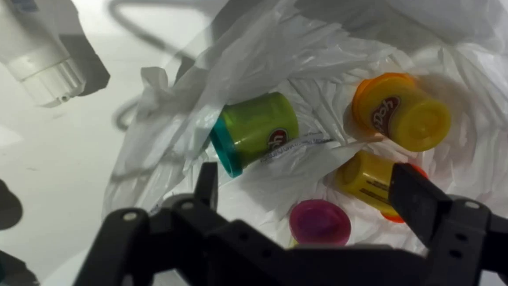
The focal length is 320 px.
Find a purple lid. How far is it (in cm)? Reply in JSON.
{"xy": [320, 221], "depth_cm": 27.2}
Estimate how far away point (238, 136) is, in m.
0.201
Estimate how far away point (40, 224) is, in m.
0.271
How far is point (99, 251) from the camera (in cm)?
9.1
